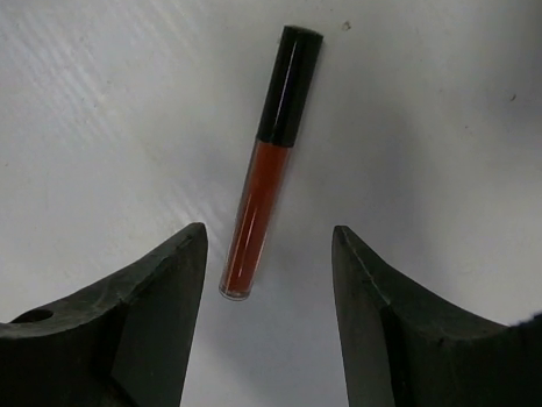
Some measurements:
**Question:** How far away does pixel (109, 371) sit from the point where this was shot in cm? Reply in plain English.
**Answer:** Roughly 7.2 cm.

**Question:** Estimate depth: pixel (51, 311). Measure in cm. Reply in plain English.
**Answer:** The depth is 8.1 cm.

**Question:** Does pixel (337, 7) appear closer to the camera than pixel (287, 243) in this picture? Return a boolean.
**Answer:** true

